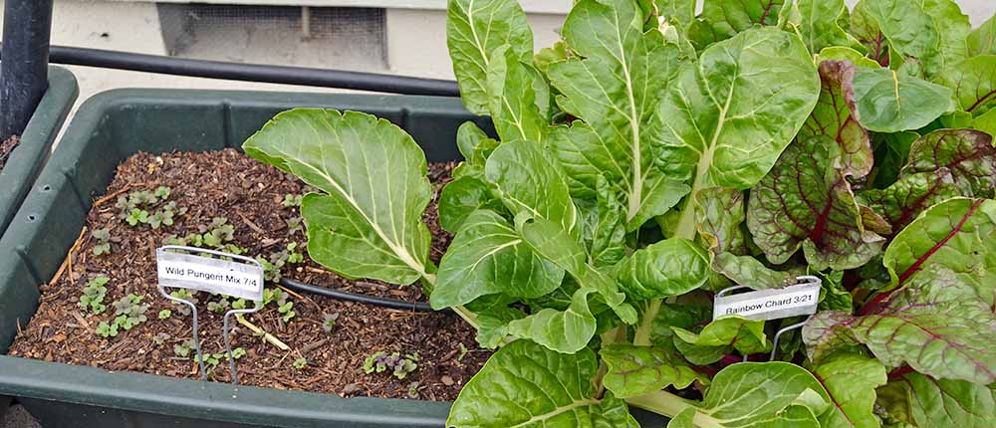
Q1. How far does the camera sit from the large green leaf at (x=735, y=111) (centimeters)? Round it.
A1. The camera is 120 cm from the large green leaf at (x=735, y=111).

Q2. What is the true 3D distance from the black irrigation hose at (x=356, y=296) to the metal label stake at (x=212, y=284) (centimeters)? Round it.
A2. Just about 17 cm.

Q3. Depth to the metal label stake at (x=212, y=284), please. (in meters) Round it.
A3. Approximately 1.28 m.

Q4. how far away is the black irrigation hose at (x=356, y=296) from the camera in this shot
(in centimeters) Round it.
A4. Roughly 142 cm from the viewpoint.

